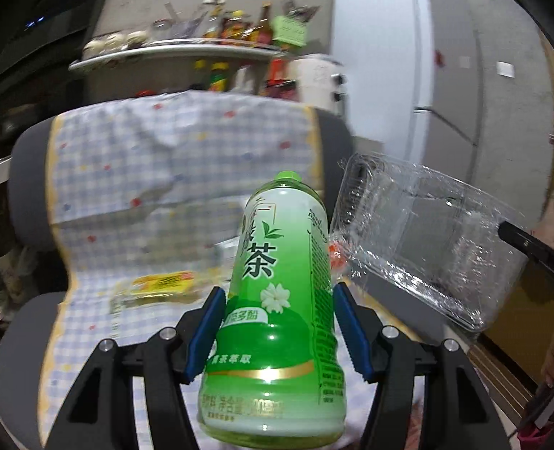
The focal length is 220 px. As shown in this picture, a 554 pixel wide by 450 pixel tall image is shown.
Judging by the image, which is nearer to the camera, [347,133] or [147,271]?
[147,271]

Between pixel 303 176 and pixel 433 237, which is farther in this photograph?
pixel 433 237

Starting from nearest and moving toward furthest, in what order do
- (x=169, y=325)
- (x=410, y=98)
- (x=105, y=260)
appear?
(x=169, y=325) < (x=105, y=260) < (x=410, y=98)

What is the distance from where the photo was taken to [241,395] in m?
0.060

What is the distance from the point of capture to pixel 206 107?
359 millimetres

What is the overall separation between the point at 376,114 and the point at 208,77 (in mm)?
617

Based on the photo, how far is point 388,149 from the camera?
62.4cm

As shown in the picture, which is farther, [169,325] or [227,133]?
[227,133]

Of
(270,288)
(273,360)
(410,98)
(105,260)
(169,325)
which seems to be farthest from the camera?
(410,98)

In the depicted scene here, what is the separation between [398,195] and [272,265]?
65.2 cm

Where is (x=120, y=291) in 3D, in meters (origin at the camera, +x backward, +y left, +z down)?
(-0.331, 0.297, 0.121)

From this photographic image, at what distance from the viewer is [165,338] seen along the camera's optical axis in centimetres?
6.8

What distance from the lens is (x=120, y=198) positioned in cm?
32.5

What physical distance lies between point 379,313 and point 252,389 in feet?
1.152

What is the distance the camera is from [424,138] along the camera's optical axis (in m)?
0.489

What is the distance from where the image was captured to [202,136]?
35.9 centimetres

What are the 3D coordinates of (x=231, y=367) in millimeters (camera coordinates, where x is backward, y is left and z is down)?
(-71, 18, 54)

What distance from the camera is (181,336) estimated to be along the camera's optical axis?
73mm

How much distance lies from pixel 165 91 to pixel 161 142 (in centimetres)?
51.5

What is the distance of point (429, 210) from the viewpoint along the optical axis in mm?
636

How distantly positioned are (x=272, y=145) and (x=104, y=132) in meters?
0.339

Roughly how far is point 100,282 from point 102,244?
0.280 feet

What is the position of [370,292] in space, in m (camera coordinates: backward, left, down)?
(-0.395, -0.183, 0.131)
